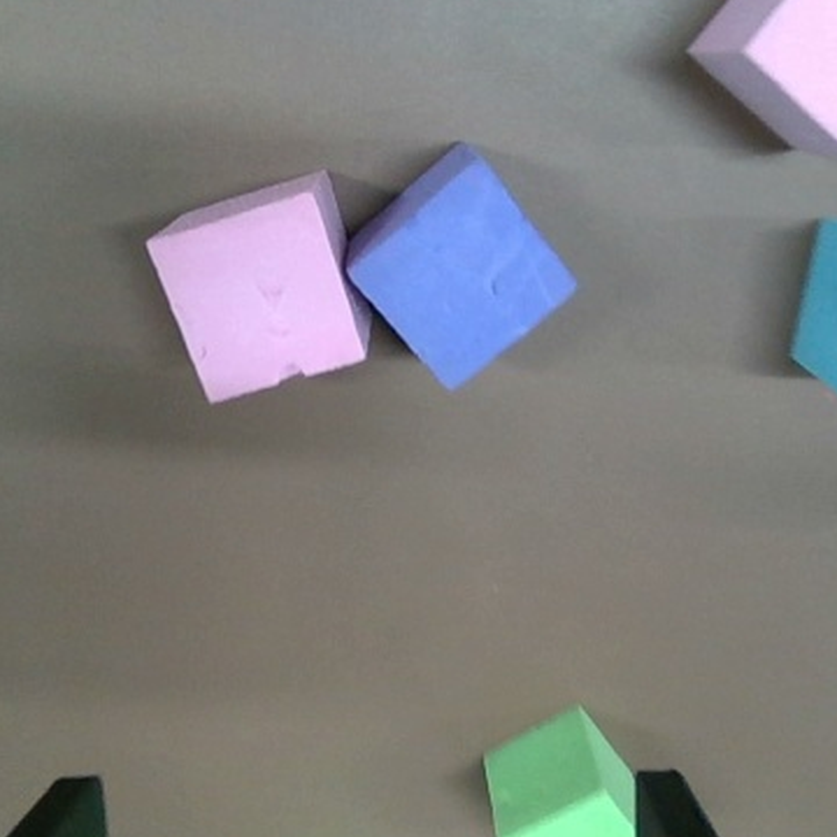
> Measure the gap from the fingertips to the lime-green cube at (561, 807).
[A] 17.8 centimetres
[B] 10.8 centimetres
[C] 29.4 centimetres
C
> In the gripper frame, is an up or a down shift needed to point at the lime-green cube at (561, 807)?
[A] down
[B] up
A
